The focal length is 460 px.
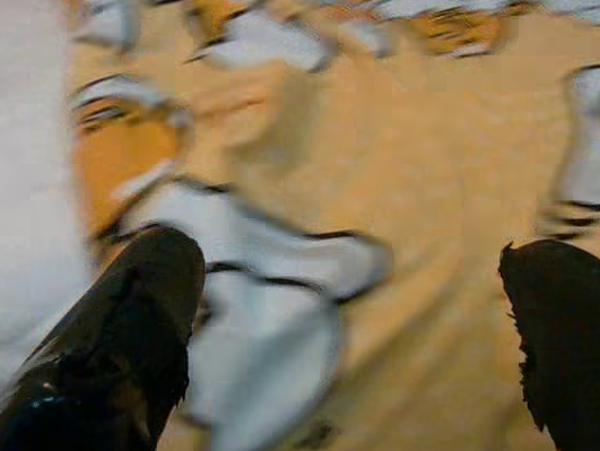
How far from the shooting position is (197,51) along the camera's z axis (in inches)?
17.42

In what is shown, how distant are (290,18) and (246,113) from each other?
0.180 meters

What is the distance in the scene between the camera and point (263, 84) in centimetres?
37.2

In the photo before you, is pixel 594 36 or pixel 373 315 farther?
pixel 594 36

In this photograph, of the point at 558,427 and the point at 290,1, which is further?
the point at 290,1

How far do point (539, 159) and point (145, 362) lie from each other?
33.9 cm

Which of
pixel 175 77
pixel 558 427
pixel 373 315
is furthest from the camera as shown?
pixel 175 77

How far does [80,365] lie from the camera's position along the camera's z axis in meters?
0.063

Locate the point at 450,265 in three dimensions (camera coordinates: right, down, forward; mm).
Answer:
(94, 25, 283)

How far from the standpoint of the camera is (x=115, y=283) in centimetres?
7.8

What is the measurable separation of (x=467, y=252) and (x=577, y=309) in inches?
8.72

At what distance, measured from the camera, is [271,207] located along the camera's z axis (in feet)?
0.947

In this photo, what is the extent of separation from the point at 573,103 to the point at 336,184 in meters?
0.230

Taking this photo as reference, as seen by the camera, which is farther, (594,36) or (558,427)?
(594,36)

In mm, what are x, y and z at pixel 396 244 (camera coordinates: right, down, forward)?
(60, 12, 286)

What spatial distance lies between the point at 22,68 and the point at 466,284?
523 millimetres

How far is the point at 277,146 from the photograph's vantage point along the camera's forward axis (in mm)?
313

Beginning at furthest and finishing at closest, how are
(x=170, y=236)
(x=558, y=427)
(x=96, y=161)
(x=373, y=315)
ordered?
(x=96, y=161) > (x=373, y=315) > (x=170, y=236) > (x=558, y=427)

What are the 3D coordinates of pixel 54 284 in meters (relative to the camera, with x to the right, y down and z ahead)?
(-0.165, 0.039, 0.317)

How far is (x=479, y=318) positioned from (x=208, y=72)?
30.5cm

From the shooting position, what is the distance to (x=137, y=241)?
0.098 meters

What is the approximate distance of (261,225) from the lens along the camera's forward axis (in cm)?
27.9

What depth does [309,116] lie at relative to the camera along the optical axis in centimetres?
35.5
